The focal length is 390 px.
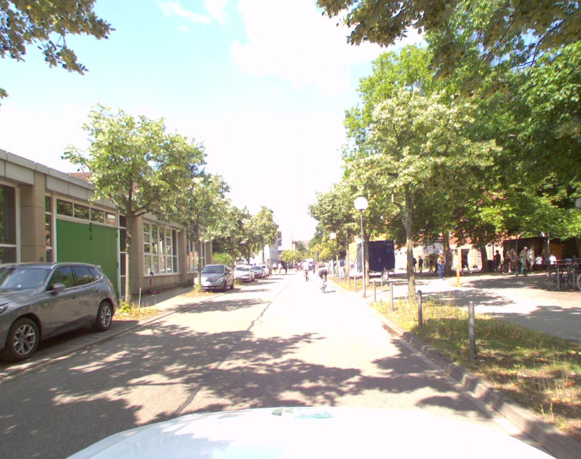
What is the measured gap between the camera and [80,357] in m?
6.77

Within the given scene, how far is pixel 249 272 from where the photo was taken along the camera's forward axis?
33.4 m

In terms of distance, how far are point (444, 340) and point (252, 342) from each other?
11.6 feet

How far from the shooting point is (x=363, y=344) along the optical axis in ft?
23.0

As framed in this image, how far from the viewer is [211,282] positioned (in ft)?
70.4

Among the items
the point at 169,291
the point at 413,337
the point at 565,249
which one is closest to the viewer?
the point at 413,337

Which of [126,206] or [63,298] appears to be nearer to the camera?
[63,298]

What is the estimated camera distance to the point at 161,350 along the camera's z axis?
707 cm

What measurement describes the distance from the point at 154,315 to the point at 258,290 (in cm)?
1165

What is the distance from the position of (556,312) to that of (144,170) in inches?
445

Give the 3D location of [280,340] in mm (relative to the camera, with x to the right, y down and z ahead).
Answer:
(-200, 2200, 7625)

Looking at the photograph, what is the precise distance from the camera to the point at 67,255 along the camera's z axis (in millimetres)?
14795

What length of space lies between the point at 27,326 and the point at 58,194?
8.69m

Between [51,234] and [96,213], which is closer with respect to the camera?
[51,234]

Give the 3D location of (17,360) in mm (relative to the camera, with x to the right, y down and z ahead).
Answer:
(-4488, 2131, 6323)

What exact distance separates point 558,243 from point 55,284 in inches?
1505

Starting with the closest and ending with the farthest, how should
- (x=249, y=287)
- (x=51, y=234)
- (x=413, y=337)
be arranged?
(x=413, y=337)
(x=51, y=234)
(x=249, y=287)

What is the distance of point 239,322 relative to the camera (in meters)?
10.2

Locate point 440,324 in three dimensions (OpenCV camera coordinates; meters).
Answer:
(3.09, 1.95, 7.82)

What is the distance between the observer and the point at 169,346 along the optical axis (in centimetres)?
741

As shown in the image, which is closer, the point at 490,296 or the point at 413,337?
the point at 413,337

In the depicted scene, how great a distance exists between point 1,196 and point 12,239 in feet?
4.61

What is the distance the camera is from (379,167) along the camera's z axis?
34.1 ft
